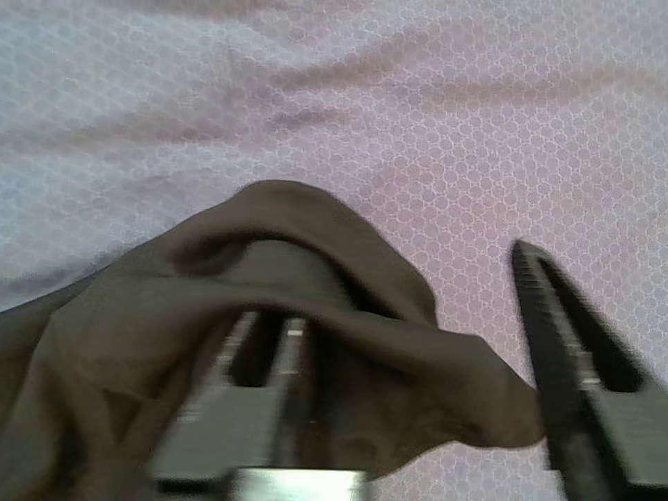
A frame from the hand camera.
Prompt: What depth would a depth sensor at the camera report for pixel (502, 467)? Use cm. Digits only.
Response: 21.3

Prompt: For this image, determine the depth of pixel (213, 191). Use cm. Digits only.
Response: 21.4

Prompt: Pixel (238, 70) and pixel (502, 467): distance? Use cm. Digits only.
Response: 23.3

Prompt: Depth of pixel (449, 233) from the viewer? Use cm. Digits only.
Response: 22.1

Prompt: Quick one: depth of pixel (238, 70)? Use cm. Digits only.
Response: 21.9

